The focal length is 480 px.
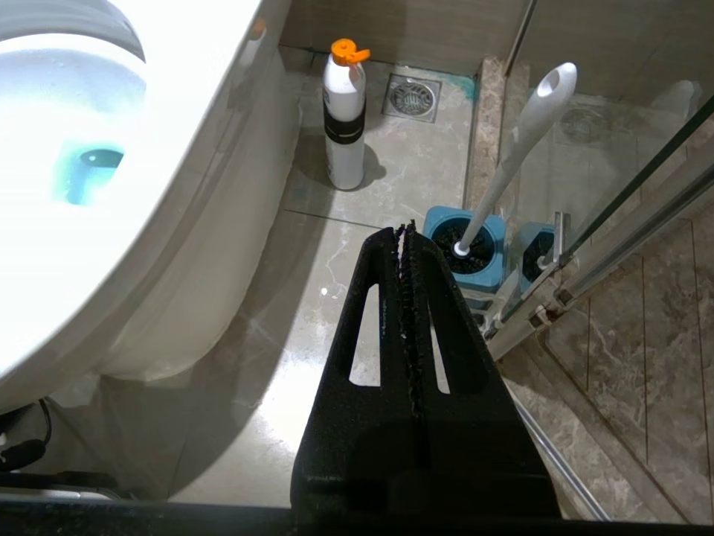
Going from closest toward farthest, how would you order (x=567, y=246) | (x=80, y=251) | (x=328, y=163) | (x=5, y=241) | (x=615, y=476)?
(x=80, y=251)
(x=567, y=246)
(x=5, y=241)
(x=615, y=476)
(x=328, y=163)

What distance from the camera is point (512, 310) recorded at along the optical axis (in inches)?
19.90

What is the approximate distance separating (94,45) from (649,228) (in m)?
0.519

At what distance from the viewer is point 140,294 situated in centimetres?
37.1

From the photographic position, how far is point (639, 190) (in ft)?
0.918

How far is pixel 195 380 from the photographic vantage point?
2.251ft

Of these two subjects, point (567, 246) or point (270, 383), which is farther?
point (270, 383)

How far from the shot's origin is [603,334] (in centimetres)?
67.2

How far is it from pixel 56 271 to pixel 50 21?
310 mm

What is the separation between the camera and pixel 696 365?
2.156 feet

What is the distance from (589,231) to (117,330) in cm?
36.8

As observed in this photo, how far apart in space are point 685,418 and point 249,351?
60.1 cm

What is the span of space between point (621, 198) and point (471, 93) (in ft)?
2.141

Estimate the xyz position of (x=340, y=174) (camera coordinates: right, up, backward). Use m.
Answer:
(-0.029, 0.151, -0.772)

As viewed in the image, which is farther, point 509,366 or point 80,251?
point 509,366

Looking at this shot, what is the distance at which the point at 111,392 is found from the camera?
0.676 meters

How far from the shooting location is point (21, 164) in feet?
1.701

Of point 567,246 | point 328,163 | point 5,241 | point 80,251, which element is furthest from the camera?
point 328,163

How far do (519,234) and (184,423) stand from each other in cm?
50.8

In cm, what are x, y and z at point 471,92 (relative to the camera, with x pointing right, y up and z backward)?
(21.2, 32.6, -88.8)

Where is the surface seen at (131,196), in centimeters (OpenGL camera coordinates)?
(-15.8, 5.0, -33.0)

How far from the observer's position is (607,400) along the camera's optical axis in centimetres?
62.4

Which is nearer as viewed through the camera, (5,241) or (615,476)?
(5,241)
